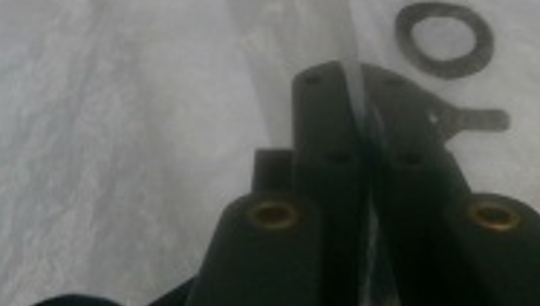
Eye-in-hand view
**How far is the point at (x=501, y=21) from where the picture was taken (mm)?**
192mm.

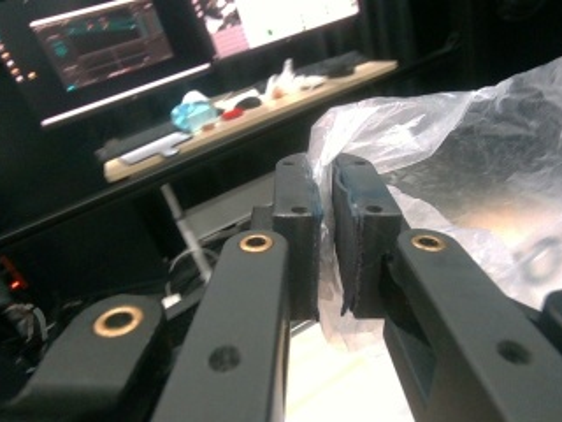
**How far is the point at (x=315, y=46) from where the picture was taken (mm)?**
1824mm.

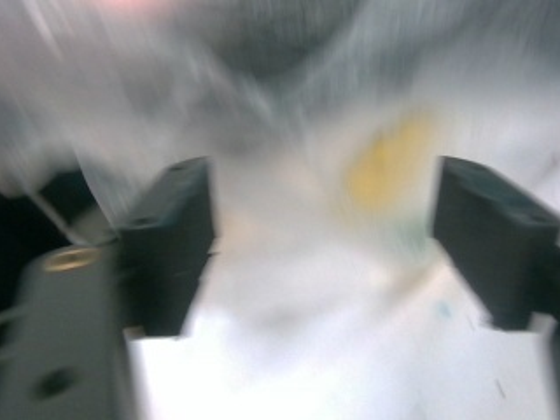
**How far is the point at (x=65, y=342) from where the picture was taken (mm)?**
59mm.

